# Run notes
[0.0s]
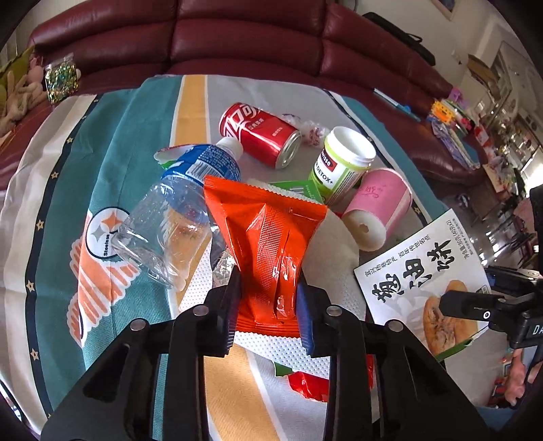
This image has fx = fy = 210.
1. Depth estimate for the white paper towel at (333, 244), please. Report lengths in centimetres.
16.3 cm.
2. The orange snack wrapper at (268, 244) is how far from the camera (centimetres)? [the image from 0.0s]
10.9 cm.
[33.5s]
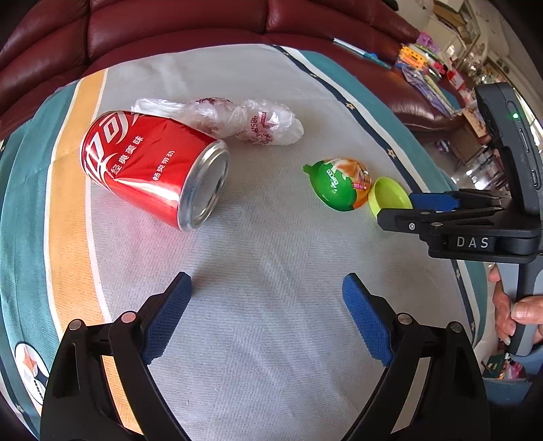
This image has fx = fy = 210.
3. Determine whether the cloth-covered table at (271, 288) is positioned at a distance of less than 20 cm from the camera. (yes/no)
Yes.
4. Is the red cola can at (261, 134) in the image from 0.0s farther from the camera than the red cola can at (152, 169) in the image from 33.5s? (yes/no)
Yes.
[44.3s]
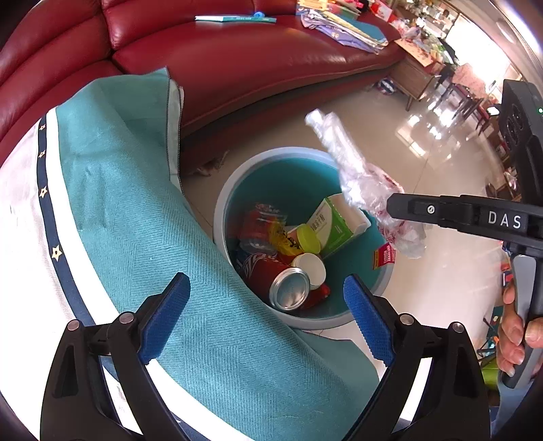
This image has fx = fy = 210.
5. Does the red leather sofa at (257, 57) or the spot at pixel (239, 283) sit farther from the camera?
The red leather sofa at (257, 57).
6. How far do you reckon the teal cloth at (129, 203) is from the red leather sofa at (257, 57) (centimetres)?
49.7 cm.
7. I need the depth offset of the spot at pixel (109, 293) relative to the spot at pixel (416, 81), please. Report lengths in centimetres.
-89.6 cm.
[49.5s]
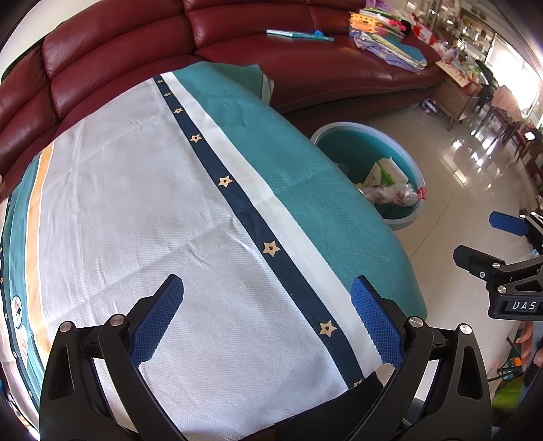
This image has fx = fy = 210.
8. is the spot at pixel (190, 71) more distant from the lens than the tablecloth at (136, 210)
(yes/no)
Yes.
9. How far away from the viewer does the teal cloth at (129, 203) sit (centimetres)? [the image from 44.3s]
15.1 cm.
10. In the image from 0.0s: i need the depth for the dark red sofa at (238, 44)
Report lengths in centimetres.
65.0 cm.
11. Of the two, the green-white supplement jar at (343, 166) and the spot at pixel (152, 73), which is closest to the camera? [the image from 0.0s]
The green-white supplement jar at (343, 166).
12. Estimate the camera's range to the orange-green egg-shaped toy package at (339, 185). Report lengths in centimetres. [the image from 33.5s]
15.7 cm.
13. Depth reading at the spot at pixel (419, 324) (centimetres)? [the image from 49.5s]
6.0 cm.
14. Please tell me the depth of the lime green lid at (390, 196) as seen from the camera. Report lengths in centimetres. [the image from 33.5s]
18.3 cm.
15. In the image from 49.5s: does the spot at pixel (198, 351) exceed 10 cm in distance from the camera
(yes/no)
Yes.
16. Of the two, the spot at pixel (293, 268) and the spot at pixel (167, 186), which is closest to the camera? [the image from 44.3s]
The spot at pixel (167, 186).
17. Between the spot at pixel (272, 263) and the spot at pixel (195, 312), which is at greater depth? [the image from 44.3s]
The spot at pixel (272, 263).
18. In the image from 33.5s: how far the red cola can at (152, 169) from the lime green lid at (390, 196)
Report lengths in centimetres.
20.4 cm.
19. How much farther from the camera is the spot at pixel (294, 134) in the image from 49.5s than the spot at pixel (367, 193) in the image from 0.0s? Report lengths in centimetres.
6.6 cm.
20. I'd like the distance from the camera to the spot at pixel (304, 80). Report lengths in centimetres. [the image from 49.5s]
51.0 cm.
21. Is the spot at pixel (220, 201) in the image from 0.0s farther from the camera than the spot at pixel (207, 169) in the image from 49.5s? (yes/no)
No.
